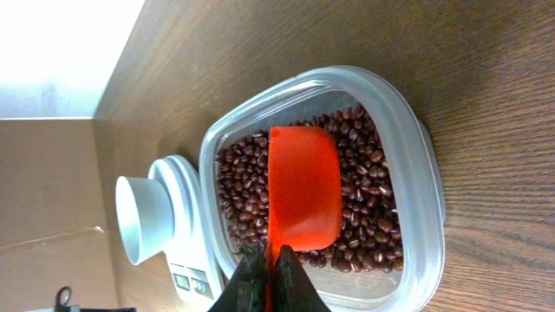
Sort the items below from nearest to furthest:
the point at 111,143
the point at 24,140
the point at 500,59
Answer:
the point at 500,59 → the point at 111,143 → the point at 24,140

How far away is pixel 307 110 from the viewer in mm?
170

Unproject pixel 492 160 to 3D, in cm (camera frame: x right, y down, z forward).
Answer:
(10.8, 0.3, 13.8)

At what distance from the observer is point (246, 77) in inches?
11.40

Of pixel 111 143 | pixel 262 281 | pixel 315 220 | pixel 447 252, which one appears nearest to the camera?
pixel 262 281

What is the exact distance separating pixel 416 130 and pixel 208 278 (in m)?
0.332

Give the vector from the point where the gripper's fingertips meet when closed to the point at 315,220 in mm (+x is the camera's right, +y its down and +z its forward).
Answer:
(16, -9, 16)

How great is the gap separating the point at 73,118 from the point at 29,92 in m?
0.258

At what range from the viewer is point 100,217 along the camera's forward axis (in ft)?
3.394

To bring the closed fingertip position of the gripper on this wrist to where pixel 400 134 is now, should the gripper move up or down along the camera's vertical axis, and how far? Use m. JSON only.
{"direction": "up", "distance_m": 0.042}

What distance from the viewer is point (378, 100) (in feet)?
0.340

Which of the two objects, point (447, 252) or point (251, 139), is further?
point (251, 139)

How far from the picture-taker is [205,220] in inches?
14.26

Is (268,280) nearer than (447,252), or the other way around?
(268,280)

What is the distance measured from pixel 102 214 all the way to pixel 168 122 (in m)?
0.791

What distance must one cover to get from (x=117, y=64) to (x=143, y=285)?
55.9cm

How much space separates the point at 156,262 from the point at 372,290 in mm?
571

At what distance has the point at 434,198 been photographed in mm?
99

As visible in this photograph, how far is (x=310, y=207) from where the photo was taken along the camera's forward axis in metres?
0.112

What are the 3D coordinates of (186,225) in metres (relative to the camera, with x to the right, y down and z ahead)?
(-0.114, 0.091, 0.362)

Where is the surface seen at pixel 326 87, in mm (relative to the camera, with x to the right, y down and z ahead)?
(23, -30, 125)

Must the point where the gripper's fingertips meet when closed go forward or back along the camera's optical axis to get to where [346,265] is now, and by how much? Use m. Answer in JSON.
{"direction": "forward", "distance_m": 0.065}

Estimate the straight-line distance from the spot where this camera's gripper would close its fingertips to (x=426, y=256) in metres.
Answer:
0.052

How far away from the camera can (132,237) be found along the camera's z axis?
0.417 metres

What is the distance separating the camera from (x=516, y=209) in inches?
5.24

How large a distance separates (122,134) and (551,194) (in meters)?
0.794
